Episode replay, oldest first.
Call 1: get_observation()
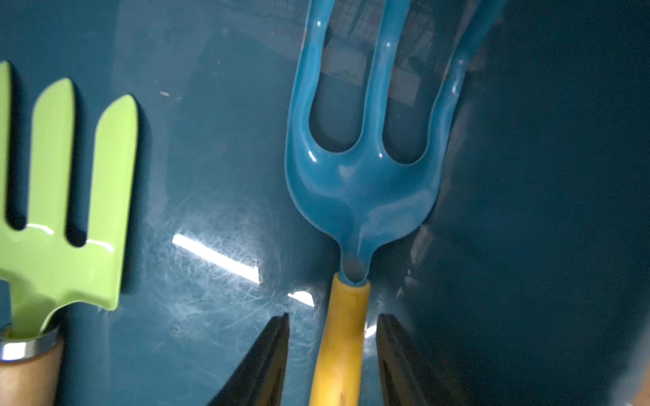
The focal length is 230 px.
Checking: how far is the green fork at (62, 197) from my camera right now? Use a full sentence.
Measured from the camera, the green fork at (62, 197) is 9.4 centimeters away.

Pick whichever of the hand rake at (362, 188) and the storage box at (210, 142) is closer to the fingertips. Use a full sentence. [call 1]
The hand is nearer to either the hand rake at (362, 188) or the storage box at (210, 142), and that one is the hand rake.

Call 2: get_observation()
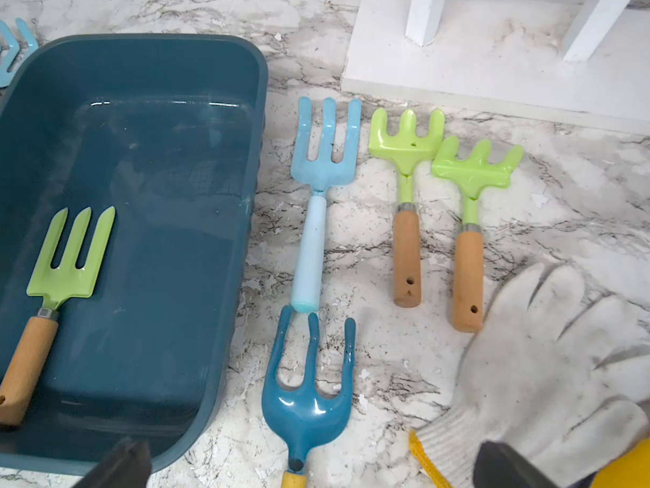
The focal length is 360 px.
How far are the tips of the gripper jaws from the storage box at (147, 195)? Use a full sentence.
The storage box at (147, 195) is located 32.7 centimeters from the end effector's fingertips.

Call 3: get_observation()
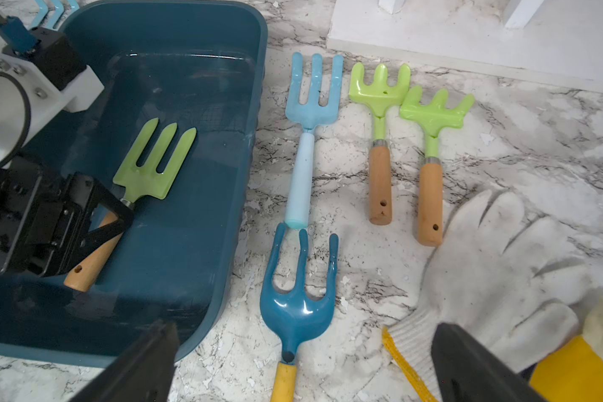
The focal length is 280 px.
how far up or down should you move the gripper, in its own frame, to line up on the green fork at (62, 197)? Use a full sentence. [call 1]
Seen from the wrist camera, the green fork at (62, 197) sits off the gripper axis vertically, at 4.7 centimeters up.

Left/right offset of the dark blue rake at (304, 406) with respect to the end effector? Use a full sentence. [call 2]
Compared with the fingertips, the dark blue rake at (304, 406) sits off to the side by 0.1 centimeters right.

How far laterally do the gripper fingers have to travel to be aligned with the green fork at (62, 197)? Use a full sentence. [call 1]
The sideways correction needed to align the end effector with the green fork at (62, 197) is 11.0 centimeters left.

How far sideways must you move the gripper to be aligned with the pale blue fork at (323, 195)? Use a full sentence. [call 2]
The off-center distance of the pale blue fork at (323, 195) from the gripper centerline is 1.7 centimeters right.

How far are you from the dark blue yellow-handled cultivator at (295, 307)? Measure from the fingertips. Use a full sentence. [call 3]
The dark blue yellow-handled cultivator at (295, 307) lies roughly 18.0 centimeters from the fingertips.

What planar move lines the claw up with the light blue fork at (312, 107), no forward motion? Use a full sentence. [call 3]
To face the light blue fork at (312, 107) head-on, the hand should translate 1.7 centimeters right and 0.9 centimeters up.

